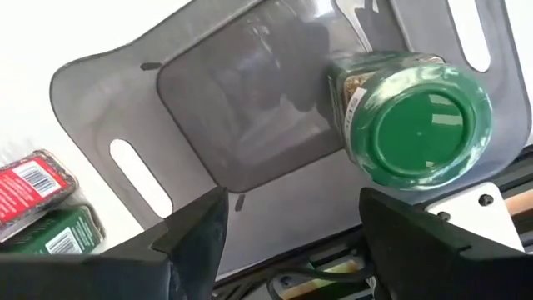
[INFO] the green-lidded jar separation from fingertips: 5.3 cm
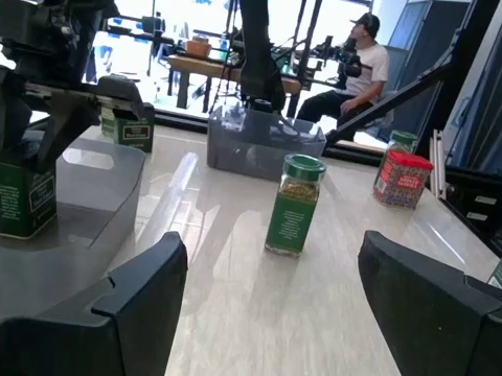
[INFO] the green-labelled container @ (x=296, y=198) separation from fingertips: 28.5 cm
